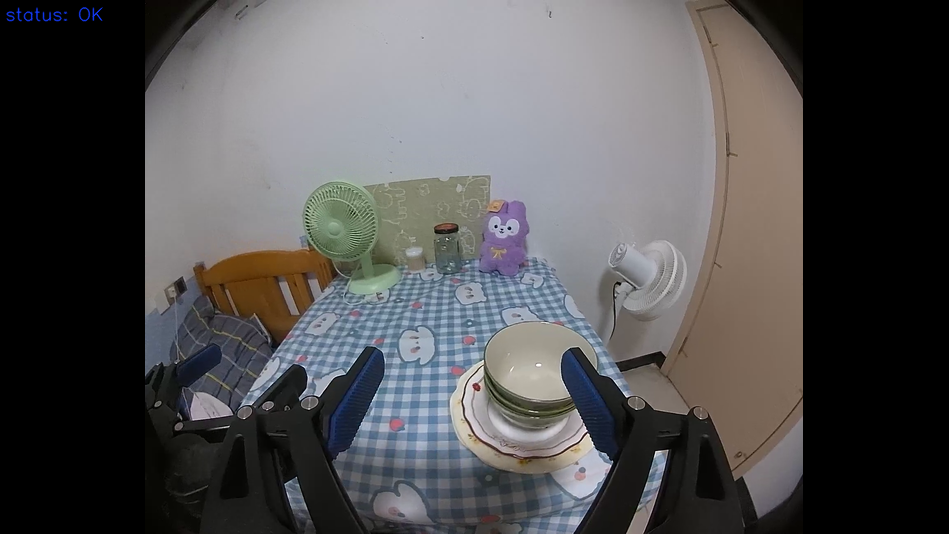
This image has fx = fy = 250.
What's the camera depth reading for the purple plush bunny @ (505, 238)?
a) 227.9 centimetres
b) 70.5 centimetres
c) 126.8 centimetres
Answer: b
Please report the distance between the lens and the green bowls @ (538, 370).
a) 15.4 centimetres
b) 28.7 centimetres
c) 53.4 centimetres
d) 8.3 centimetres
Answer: b
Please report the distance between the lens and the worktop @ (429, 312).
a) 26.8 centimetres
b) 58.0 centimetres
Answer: b
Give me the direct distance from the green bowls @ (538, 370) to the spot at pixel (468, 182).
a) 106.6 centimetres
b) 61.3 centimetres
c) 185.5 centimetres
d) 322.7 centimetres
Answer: b
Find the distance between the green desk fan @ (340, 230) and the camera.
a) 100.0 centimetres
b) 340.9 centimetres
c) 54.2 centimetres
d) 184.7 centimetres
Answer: c
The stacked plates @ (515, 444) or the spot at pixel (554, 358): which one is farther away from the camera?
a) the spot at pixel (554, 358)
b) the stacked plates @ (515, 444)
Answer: a
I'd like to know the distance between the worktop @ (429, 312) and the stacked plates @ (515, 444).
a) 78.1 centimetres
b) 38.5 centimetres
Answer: b
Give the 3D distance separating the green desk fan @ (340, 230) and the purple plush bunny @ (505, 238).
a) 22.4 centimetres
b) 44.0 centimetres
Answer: b
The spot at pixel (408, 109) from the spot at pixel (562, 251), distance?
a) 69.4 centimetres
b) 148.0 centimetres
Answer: a
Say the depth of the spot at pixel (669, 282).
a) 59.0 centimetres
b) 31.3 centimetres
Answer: a
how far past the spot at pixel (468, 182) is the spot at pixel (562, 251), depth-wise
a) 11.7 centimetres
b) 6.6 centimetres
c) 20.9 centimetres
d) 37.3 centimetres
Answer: a
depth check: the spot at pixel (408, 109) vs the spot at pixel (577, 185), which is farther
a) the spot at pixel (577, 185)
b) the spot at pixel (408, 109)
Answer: a
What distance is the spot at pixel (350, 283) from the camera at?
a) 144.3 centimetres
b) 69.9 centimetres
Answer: b
